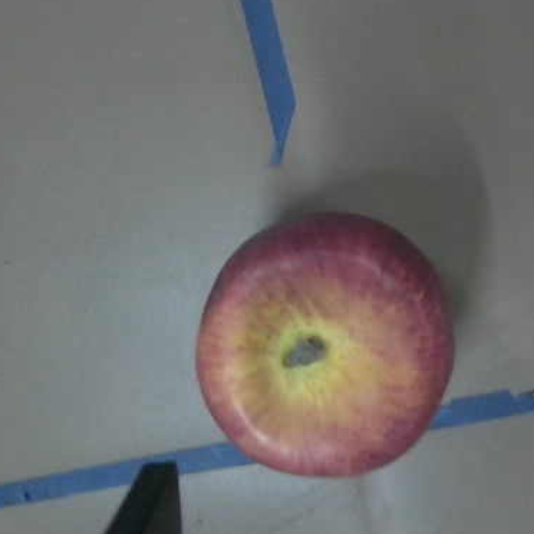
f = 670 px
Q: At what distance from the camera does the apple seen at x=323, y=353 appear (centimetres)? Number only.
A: 17
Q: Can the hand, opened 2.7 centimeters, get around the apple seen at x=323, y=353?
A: No
